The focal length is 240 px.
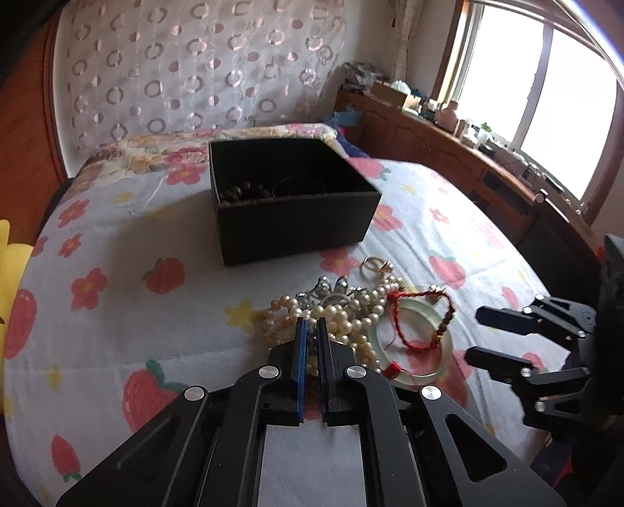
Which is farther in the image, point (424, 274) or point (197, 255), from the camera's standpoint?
point (424, 274)

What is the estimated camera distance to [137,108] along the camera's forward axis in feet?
3.771

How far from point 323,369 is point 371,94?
6.791 feet

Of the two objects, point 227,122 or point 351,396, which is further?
point 227,122

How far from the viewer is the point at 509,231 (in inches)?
40.04

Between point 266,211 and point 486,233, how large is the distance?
1.127 ft

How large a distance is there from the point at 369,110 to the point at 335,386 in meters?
2.008

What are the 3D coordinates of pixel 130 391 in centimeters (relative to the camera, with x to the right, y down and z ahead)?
(-11.0, 7.7, 9.9)

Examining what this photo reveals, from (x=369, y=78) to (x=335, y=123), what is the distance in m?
0.595

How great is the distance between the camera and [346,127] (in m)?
1.646

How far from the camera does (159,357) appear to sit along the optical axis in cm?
12.0

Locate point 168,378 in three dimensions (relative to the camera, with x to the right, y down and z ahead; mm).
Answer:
(-86, 68, 113)

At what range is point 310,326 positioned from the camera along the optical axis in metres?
0.122

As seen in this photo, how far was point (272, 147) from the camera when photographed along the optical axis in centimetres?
23.5

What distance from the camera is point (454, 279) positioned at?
216mm

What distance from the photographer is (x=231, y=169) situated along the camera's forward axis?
230mm

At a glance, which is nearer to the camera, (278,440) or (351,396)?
(351,396)

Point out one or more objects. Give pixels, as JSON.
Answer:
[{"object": "tangled white pearl necklace", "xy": [344, 315]}]
